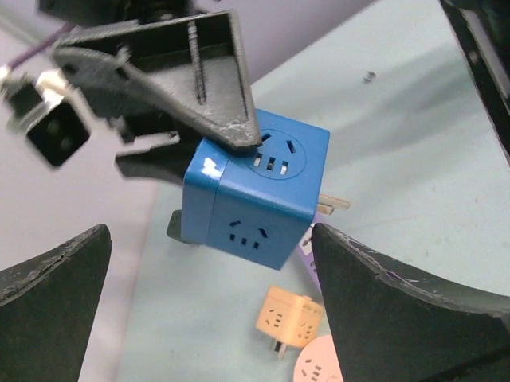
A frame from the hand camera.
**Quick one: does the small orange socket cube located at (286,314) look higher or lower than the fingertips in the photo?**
lower

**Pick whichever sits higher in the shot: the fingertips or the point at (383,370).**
the fingertips

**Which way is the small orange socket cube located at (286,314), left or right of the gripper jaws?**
right

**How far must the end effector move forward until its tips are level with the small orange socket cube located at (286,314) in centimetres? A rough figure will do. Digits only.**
6

